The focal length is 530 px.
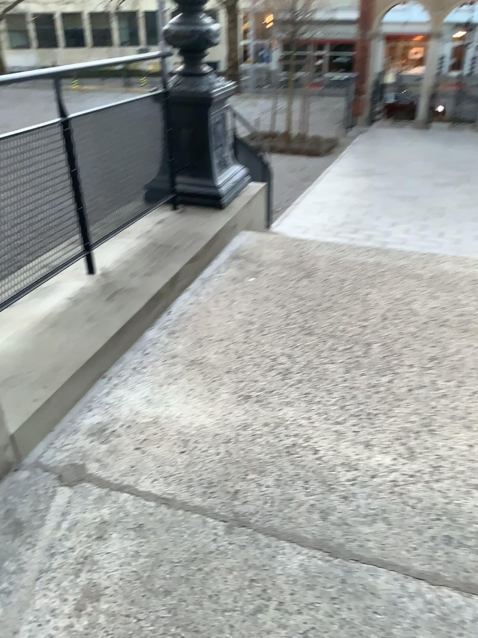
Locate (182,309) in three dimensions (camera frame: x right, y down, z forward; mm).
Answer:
(-305, -16, 2857)

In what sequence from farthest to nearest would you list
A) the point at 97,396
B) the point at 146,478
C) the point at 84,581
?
1. the point at 97,396
2. the point at 146,478
3. the point at 84,581

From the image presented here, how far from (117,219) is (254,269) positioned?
0.88 metres

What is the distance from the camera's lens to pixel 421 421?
2.05m

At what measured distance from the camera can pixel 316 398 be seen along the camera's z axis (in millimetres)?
2188

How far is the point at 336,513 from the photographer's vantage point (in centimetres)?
167

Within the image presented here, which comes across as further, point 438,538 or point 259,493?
point 259,493

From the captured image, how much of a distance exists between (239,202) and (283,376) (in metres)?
1.95

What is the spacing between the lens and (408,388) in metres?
2.23

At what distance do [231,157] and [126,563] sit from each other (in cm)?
371

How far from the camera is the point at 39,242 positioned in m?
2.43

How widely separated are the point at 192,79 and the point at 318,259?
4.89ft

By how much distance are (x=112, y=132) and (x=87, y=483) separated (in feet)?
6.27

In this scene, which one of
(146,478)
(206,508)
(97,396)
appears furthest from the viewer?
(97,396)

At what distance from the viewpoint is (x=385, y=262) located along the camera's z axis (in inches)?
134

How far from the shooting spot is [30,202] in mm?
2332

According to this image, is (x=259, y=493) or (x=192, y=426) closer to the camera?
(x=259, y=493)

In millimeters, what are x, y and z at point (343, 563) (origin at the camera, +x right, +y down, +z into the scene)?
(305, 725, 1523)

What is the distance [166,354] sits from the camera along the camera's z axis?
2.48 m

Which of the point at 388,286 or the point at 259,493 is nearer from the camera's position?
the point at 259,493

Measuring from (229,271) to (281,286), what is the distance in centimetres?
37

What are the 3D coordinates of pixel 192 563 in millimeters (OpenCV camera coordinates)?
(-135, 730, 1534)

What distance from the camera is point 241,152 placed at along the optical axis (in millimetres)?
4855
